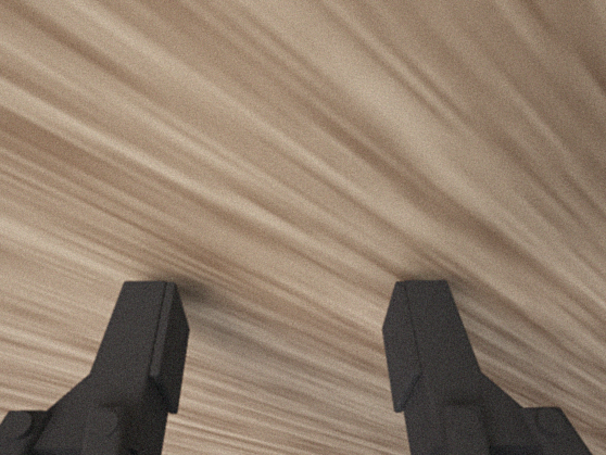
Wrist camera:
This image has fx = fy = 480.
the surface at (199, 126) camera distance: 82 millimeters.
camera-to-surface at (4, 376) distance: 153 millimeters.
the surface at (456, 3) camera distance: 68 millimeters.
